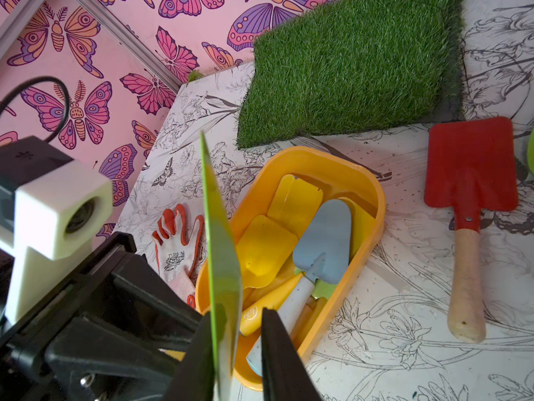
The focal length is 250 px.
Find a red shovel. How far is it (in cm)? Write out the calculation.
Position in the image: (470, 178)
Opposite edges: (464, 121), (483, 340)
Span in the image = sqrt((483 - 464)**2 + (340 - 121)**2) = 220 px
True span ~ 19.6 cm
Distance = focal length * true span / span in the image = 250 * 19.6 / 220 = 22.3 cm
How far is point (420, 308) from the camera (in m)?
0.24
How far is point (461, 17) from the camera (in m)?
0.33
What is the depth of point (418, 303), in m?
0.24
